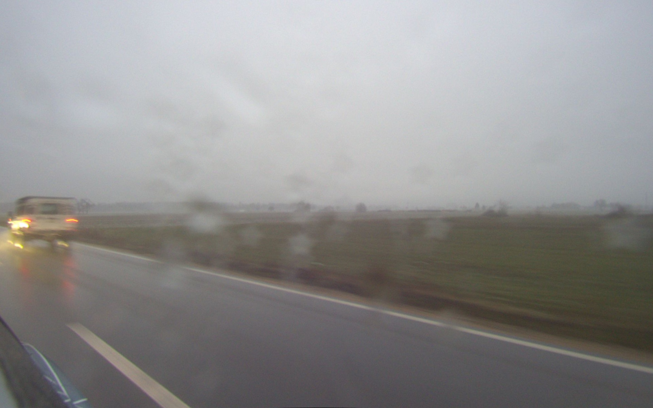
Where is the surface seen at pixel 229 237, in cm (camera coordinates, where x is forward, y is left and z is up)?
(3175, 857, -318)

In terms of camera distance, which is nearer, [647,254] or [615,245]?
[647,254]

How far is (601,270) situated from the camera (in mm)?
13141

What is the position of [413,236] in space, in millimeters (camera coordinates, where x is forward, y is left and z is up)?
(32239, -8782, -3084)

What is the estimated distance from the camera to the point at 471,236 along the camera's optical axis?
32.0m

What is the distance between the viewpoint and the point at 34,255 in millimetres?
11985

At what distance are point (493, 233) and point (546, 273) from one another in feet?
76.2

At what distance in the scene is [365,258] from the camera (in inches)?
695

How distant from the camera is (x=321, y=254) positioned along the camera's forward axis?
63.0 ft

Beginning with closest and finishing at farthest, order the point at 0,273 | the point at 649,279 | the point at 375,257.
1. the point at 0,273
2. the point at 649,279
3. the point at 375,257

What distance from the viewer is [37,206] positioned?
485 inches

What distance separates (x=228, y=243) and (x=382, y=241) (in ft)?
39.8

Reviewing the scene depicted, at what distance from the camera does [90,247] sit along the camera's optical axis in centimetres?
1532

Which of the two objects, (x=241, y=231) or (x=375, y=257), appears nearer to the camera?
(x=375, y=257)

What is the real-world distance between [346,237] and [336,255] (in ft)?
38.7

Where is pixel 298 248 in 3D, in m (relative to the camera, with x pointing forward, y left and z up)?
(21.78, 1.51, -2.85)

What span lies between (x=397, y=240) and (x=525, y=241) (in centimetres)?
952

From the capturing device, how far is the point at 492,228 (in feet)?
140

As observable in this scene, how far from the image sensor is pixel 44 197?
41.4 feet

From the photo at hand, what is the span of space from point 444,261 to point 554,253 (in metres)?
7.67

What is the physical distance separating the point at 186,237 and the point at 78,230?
20.7 m

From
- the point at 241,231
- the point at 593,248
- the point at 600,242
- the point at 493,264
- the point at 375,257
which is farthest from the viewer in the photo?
the point at 241,231

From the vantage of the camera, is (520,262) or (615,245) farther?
(615,245)
